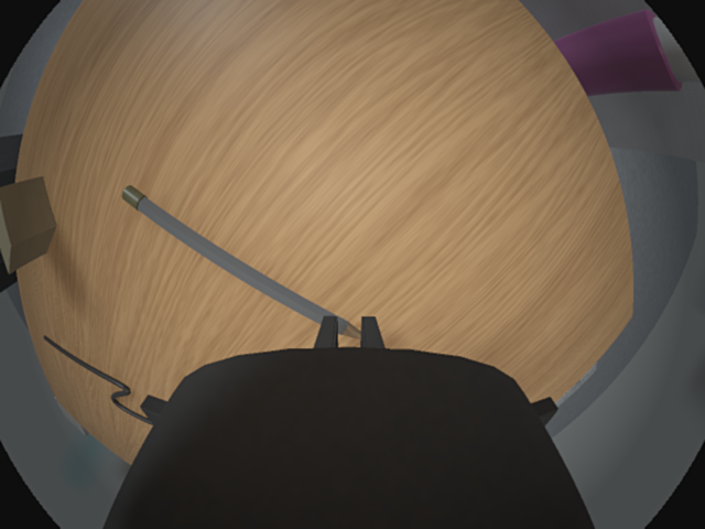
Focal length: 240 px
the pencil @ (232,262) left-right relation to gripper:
Left.
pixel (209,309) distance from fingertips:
0.07 m.
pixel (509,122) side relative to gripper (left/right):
Right.
